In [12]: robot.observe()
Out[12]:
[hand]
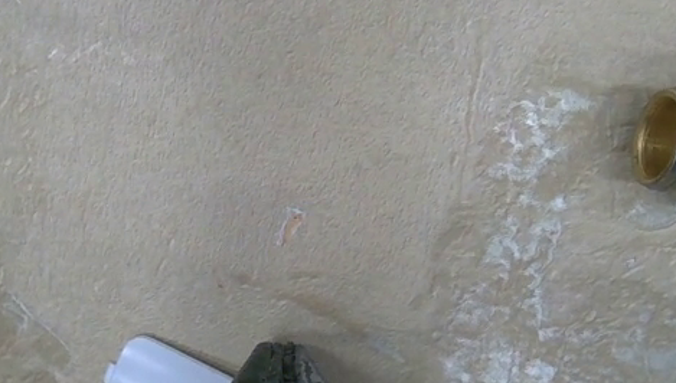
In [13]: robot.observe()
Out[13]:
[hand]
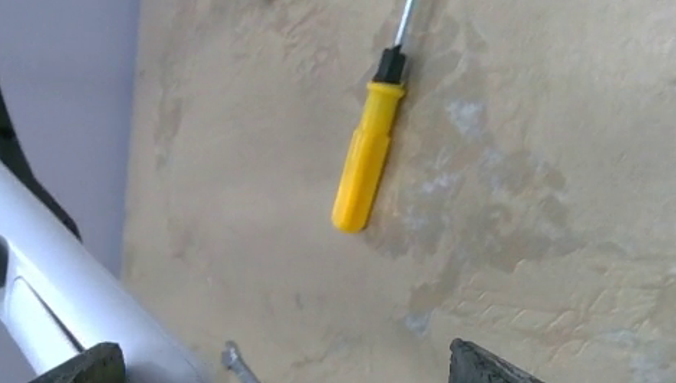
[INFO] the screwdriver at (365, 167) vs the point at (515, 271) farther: The screwdriver at (365, 167).
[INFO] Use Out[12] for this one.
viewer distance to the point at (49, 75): 139 mm.
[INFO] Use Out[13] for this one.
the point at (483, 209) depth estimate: 279 mm.
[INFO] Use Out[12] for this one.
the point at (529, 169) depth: 142 mm.
